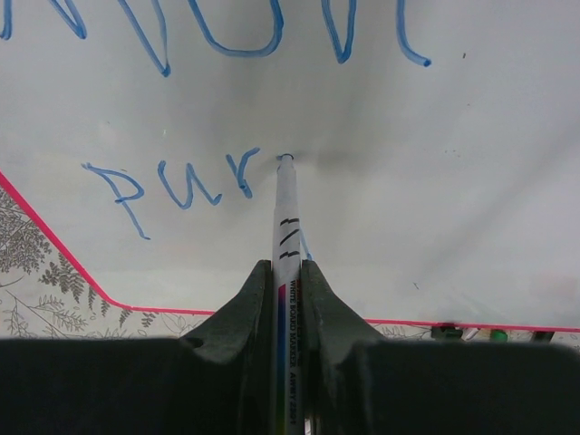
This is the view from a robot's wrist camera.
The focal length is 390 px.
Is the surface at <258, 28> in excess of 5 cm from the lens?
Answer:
Yes
